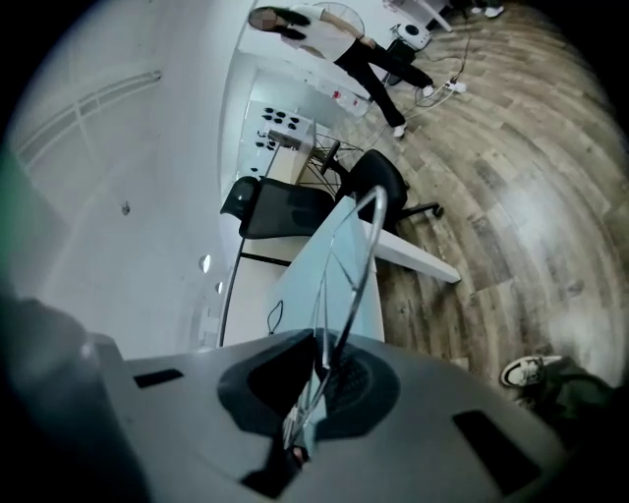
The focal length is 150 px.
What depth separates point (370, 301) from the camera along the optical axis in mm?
213

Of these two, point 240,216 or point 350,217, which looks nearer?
point 350,217

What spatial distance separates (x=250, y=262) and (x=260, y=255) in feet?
0.305

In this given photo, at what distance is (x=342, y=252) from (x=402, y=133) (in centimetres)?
149.9

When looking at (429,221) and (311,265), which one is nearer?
(311,265)

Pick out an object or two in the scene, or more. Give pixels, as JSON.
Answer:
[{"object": "brown wooden plank floor", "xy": [511, 192]}]

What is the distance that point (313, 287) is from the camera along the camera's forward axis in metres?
0.360

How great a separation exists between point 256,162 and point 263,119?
138.0 cm

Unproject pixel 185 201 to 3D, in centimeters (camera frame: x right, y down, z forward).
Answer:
(-317.5, -128.0, 283.2)

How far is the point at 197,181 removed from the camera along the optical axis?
8.243 ft

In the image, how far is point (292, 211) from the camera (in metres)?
0.868

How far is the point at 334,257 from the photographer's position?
29.8cm

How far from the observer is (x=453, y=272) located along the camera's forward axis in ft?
1.687

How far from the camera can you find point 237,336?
74.5 centimetres

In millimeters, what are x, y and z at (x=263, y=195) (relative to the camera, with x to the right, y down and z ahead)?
(-333, -384, 896)

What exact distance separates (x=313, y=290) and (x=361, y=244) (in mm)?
169

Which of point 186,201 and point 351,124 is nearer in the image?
point 351,124

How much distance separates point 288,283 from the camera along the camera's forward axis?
56.6 centimetres
